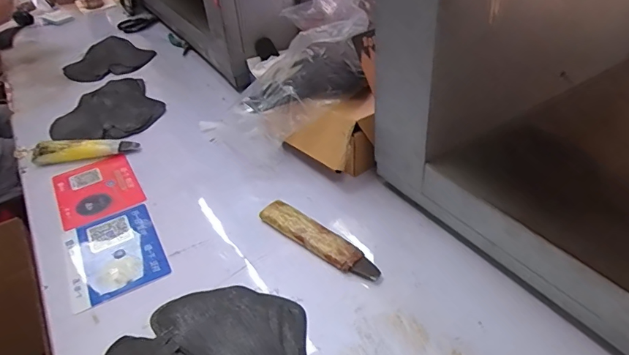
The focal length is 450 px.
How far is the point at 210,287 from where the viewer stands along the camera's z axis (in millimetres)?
535

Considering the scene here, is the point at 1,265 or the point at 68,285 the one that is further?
the point at 1,265

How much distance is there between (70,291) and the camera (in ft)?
1.788

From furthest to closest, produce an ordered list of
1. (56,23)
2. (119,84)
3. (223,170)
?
(56,23), (119,84), (223,170)

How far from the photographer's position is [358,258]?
0.541m

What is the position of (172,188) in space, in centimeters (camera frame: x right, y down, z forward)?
(-23.3, 1.8, 73.0)

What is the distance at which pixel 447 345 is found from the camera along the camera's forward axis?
1.499 feet

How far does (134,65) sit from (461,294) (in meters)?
0.933

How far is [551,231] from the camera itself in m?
0.444

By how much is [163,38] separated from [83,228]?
752 millimetres

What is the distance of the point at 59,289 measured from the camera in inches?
21.75

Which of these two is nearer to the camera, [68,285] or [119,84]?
[68,285]

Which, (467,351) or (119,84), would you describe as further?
(119,84)

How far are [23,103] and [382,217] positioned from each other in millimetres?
907

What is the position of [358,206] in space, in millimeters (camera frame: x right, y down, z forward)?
(65, 43, 659)

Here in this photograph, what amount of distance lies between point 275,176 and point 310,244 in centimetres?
20.0

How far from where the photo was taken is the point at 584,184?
0.502m

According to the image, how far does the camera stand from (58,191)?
0.709 meters

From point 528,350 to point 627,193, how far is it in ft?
0.672

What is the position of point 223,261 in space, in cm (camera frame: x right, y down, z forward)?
(-11.5, 10.6, 56.1)

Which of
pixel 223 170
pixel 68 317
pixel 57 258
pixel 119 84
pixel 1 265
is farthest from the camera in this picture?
pixel 1 265

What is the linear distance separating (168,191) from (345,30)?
375 millimetres

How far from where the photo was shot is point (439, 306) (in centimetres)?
49.6
